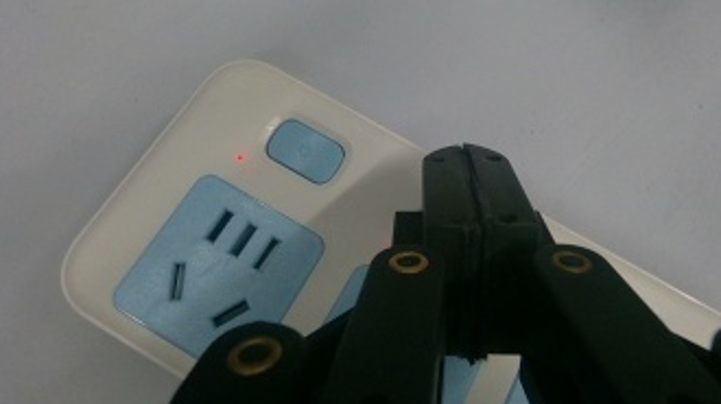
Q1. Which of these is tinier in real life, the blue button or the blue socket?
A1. the blue button

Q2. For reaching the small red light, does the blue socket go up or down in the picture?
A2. up

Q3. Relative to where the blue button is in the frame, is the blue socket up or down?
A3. down

